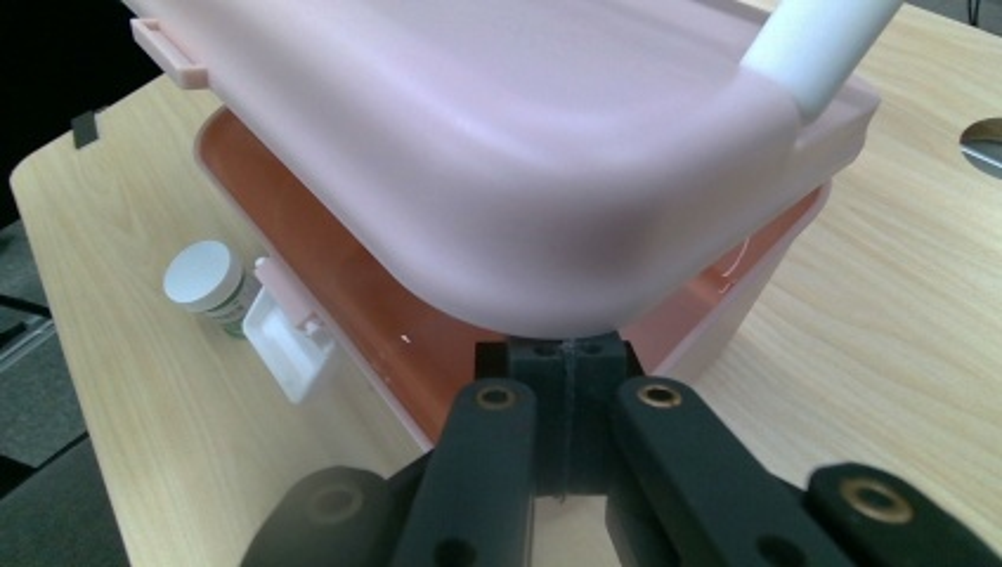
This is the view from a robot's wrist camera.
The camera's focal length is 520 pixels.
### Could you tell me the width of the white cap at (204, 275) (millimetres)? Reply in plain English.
The breadth of the white cap at (204, 275) is about 37 mm.

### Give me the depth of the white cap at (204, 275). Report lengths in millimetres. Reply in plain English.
The distance between the lens and the white cap at (204, 275) is 283 mm.

